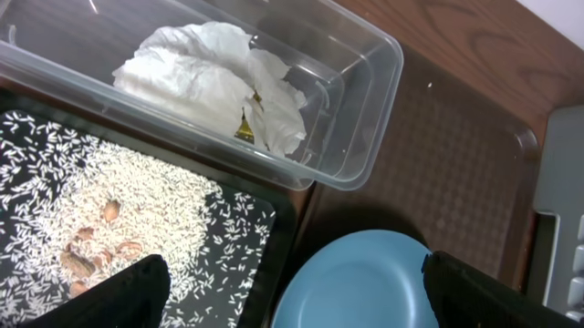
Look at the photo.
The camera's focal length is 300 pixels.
Q: lateral offset of the rice at (119, 200) from the end effector's fingertips. Left 0.151m
Exercise: find the lateral displacement from the fingertips to the crumpled tissue at (211, 83). Left 0.063m
How much further along its pointing direction must the tool tip go to reach the level of the rice at (119, 200)? 0.144m
how far ahead along the gripper direction is the crumpled tissue at (211, 83) 0.158m
